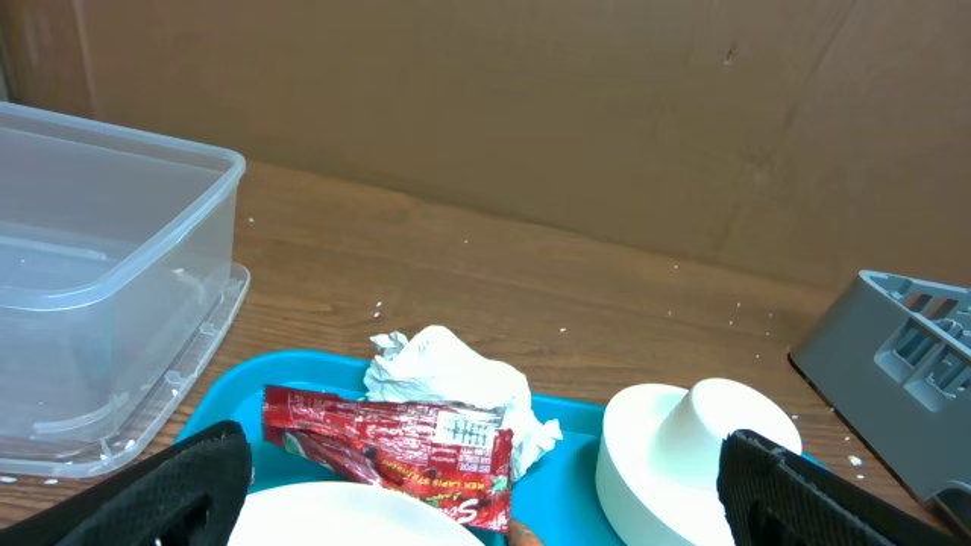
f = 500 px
- tool tip to the red wrapper at pixel (419,448) along axis: 120 millimeters
- the plate at pixel (322,513) left-right relation to gripper: left
- required lateral move for the red wrapper at pixel (419,448): left
- the plate at pixel (322,513) ahead of fingertips along the tool axis: 84 millimeters
- vertical fingertip jog to the plate at pixel (322,513) in wrist frame: 128 millimeters down
